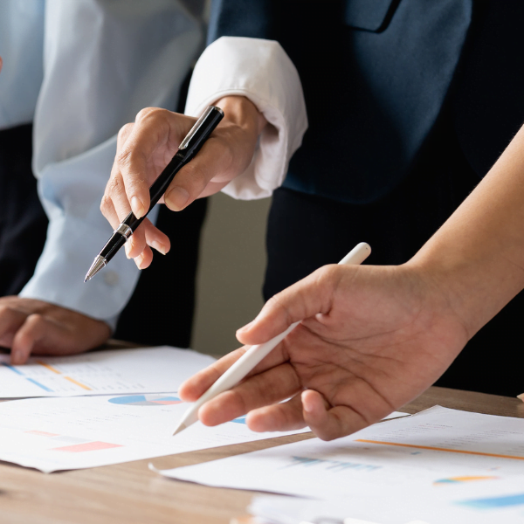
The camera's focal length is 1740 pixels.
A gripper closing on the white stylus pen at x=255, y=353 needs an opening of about 0.9 centimeters.
